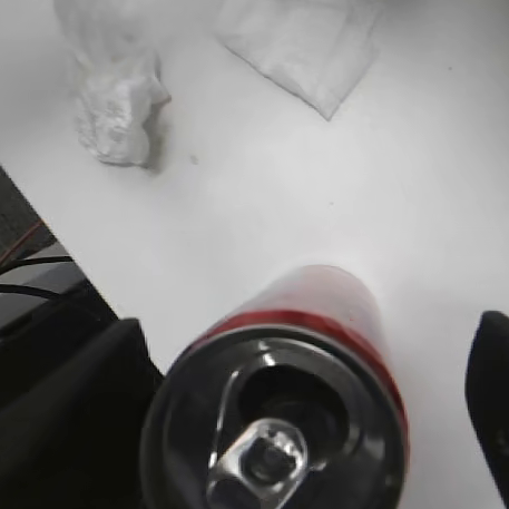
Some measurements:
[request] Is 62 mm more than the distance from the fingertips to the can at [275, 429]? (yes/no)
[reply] yes
